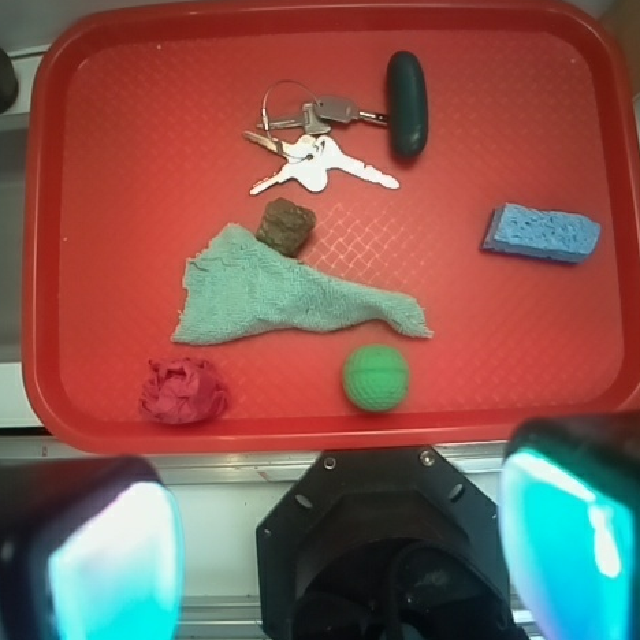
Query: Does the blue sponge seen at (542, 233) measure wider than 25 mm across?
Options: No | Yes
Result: Yes
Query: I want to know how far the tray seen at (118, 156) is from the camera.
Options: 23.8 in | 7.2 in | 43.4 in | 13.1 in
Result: 13.1 in
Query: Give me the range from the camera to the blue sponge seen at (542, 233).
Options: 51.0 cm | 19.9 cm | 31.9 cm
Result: 31.9 cm
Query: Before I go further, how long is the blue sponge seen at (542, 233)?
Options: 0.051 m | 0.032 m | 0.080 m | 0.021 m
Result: 0.080 m
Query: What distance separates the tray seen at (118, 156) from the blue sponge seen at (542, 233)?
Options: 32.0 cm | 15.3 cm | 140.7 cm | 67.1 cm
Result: 32.0 cm
